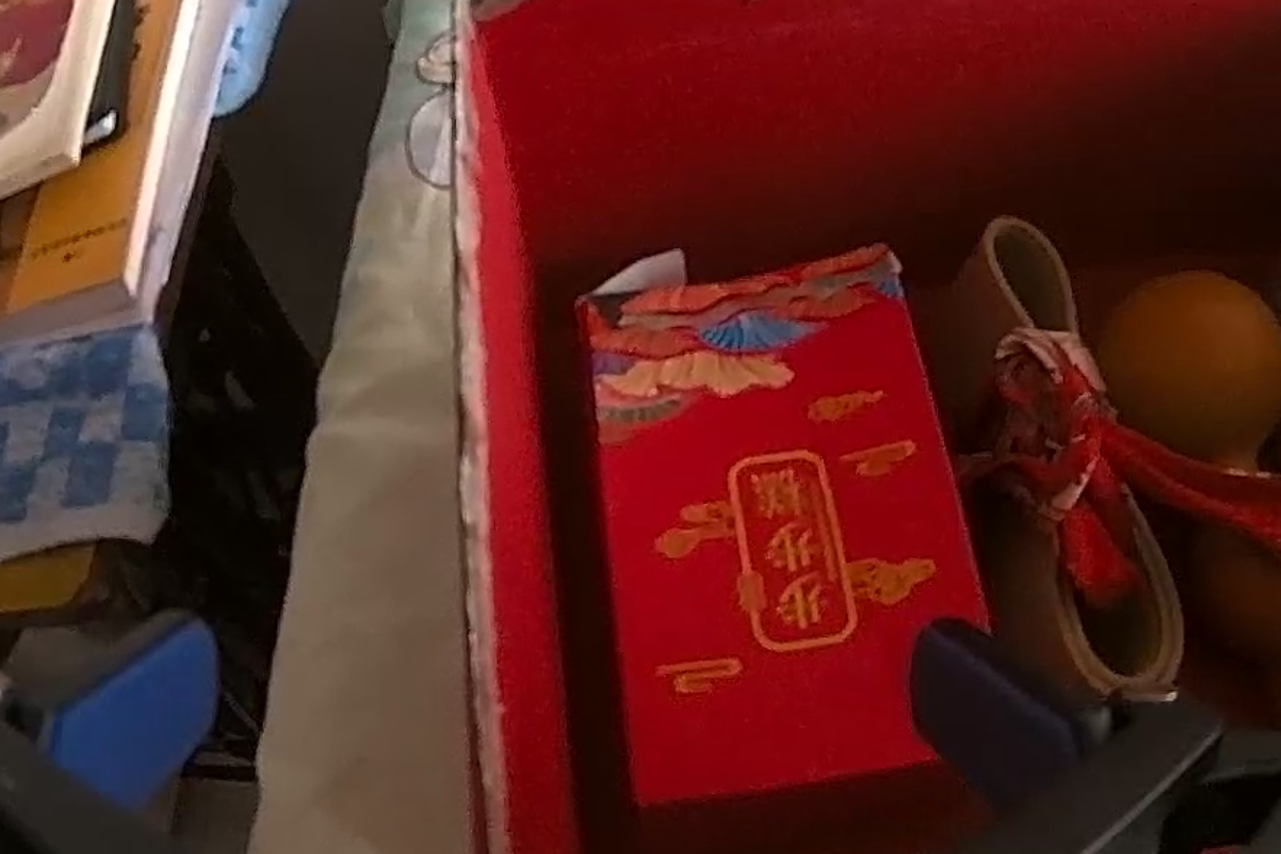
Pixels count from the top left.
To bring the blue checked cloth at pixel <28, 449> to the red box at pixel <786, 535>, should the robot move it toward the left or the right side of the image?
Right
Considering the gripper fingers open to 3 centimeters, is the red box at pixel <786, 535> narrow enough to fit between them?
No
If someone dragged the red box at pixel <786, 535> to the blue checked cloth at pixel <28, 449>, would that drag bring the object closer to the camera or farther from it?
Farther
